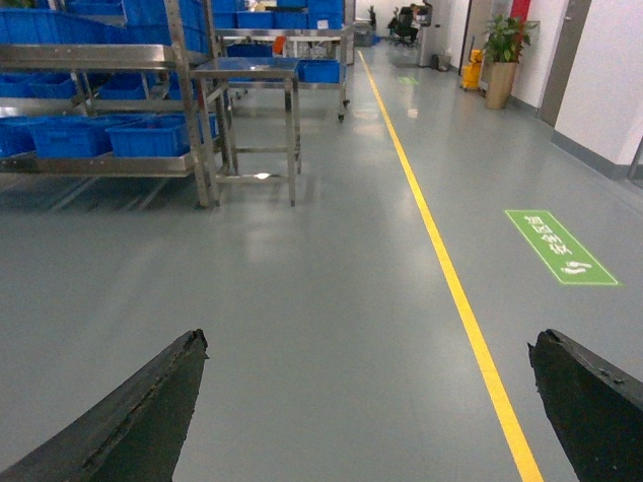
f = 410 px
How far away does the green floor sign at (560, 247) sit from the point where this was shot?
It's roughly 209.8 centimeters from the lens.
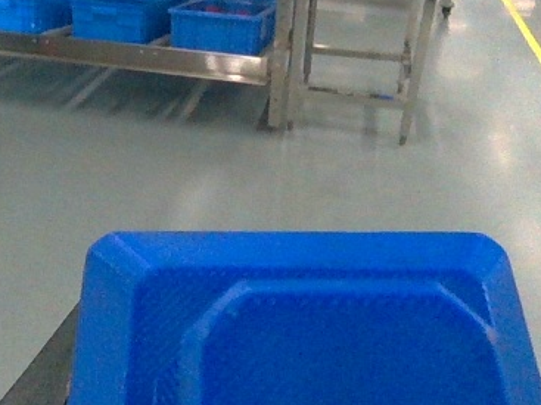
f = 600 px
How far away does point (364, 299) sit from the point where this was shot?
It's roughly 6.6 centimeters from the lens.
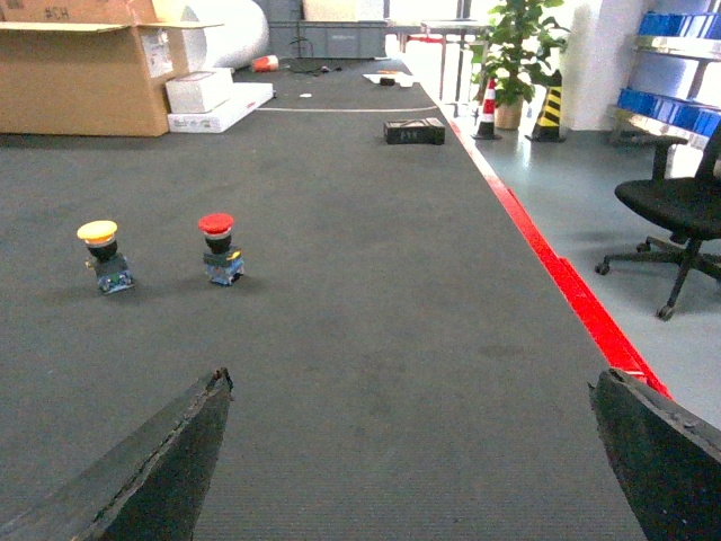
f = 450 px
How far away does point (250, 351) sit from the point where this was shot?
It's roughly 44.2 centimeters from the lens.
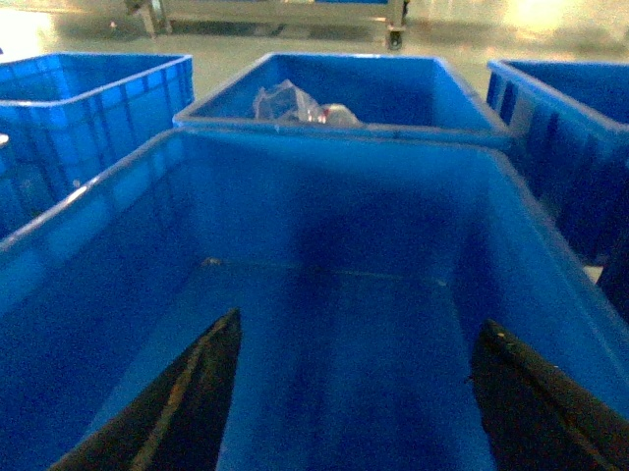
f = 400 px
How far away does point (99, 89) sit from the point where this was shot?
It's roughly 54.8 centimeters from the lens.
